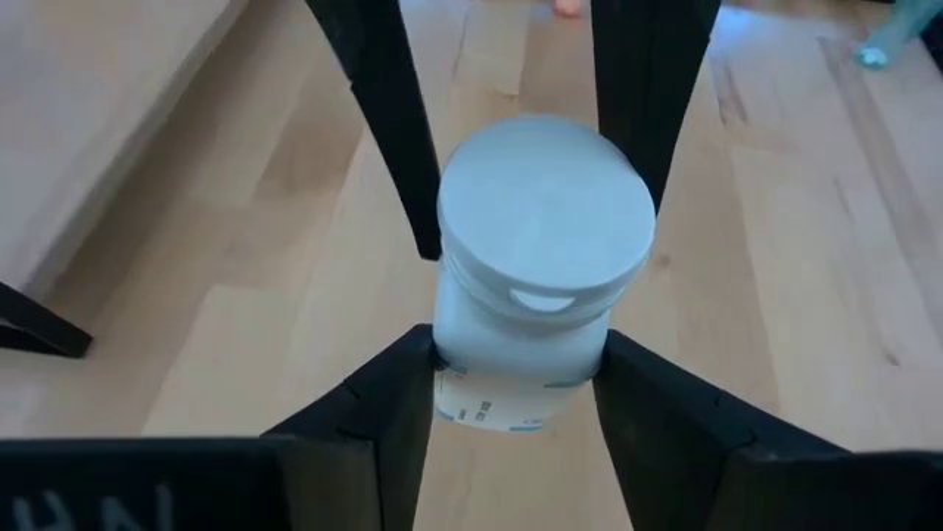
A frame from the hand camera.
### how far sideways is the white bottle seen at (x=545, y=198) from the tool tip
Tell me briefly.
About 0.2 centimeters right, I think.

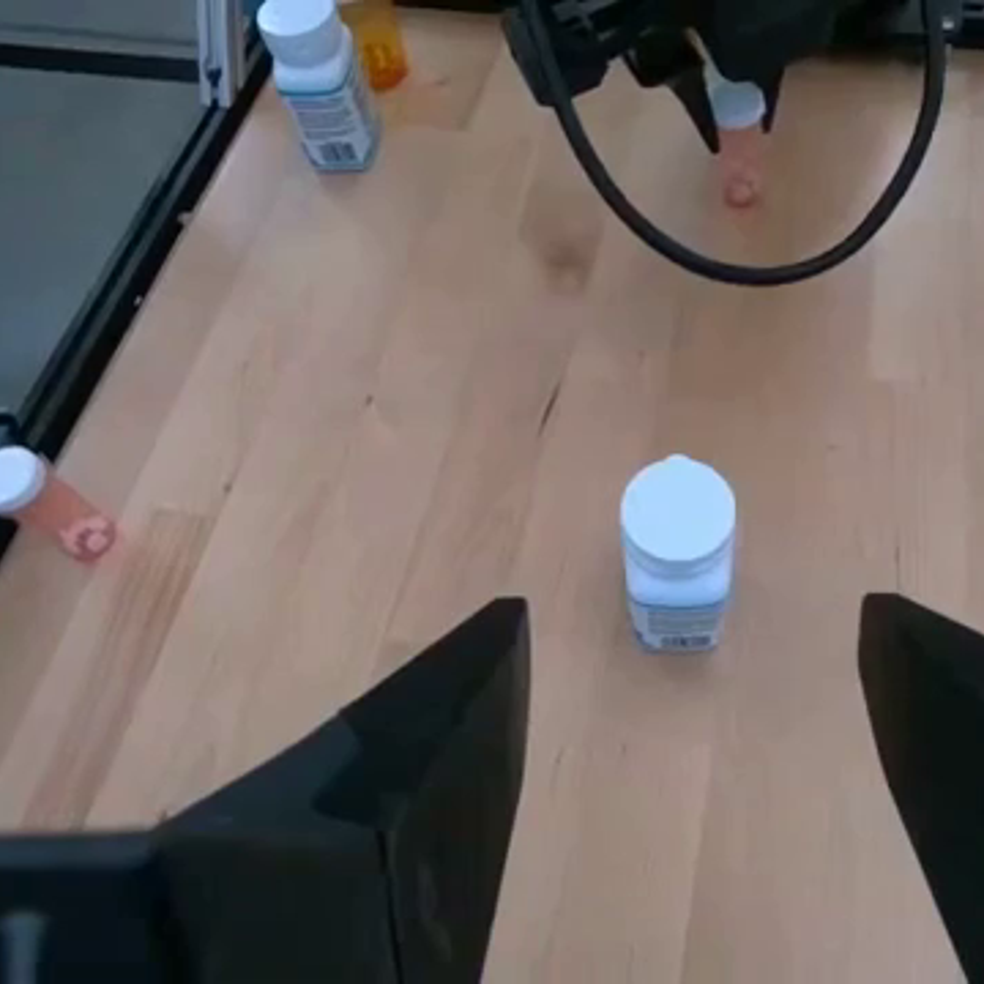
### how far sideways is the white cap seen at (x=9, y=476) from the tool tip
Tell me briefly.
About 25.6 centimeters left, I think.

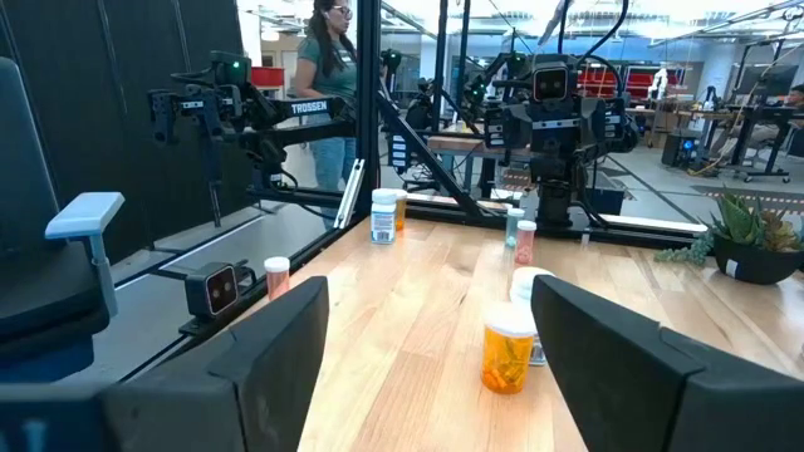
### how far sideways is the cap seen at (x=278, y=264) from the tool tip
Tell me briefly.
About 14.5 centimeters left, I think.

